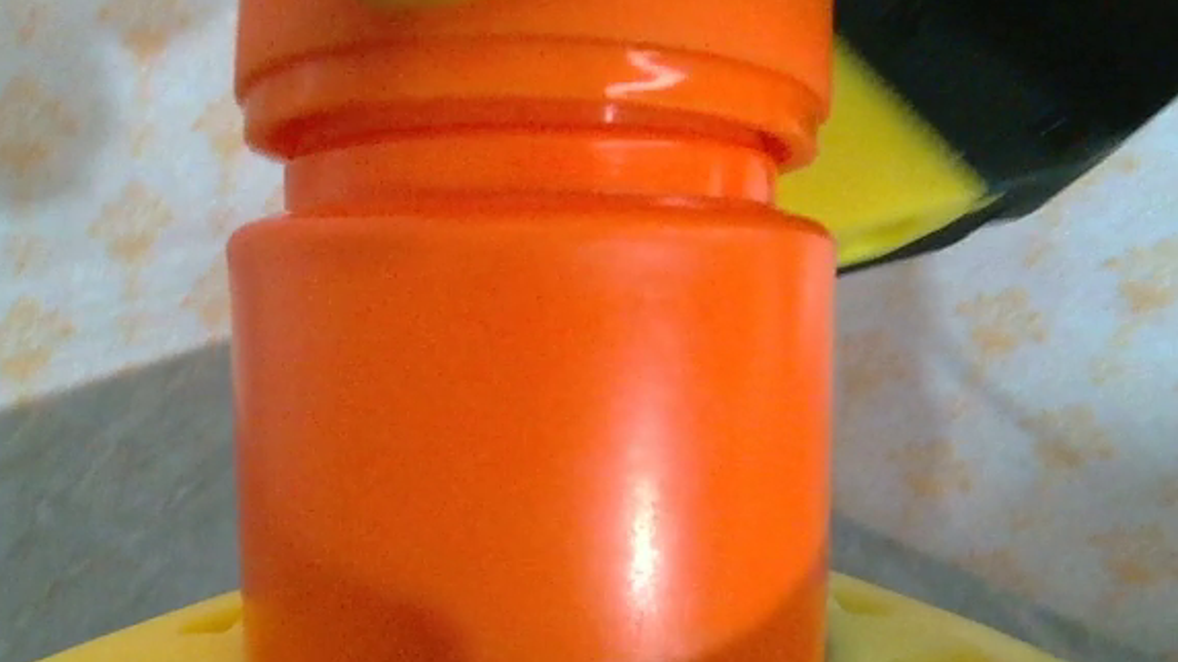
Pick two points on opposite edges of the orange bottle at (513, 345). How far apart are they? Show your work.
Actual size: about 4.6 cm
Endpoints: (235, 345), (831, 345)
Size in the image = 831 - 235 = 596 px
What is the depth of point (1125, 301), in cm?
53.2
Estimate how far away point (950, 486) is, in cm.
60.0
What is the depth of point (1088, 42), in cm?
10.5
